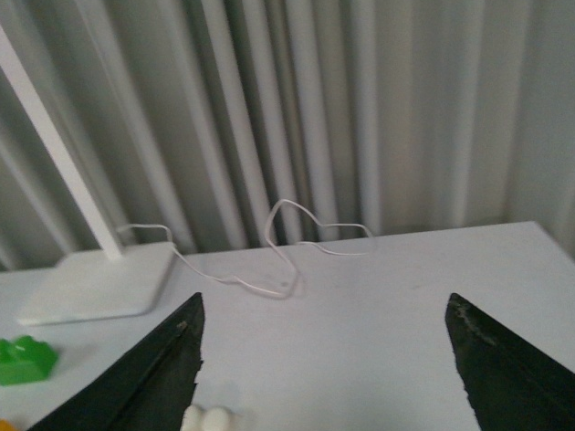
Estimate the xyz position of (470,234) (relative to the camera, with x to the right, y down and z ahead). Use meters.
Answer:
(0.280, 0.029, 0.553)

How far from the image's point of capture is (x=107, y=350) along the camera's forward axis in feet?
1.528

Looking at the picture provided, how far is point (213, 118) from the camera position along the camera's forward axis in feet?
1.797

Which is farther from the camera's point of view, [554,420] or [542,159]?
[542,159]

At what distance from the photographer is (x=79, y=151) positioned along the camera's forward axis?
0.562 m

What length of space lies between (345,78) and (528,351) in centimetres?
49.1

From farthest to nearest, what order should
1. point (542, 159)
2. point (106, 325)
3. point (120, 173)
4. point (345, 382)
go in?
point (120, 173) > point (542, 159) > point (106, 325) > point (345, 382)

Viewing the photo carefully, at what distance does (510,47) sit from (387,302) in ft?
1.225

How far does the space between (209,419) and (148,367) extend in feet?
1.041

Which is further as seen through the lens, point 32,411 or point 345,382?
point 32,411

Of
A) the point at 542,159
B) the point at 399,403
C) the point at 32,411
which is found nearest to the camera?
the point at 399,403

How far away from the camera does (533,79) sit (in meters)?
0.501

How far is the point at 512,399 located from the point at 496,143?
562 mm

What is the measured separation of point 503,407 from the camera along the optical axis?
0.250 ft

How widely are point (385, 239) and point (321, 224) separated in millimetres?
104

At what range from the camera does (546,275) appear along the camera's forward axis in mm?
456

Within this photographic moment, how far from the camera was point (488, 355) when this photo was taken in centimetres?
8.0

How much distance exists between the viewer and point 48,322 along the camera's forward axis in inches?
20.62

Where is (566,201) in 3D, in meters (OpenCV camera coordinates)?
(0.423, -0.021, 0.545)

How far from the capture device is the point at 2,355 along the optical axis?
424 millimetres

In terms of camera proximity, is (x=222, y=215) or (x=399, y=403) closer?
(x=399, y=403)

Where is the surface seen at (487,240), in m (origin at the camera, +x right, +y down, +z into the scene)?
(0.296, 0.037, 0.533)

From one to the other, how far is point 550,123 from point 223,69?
0.469 m
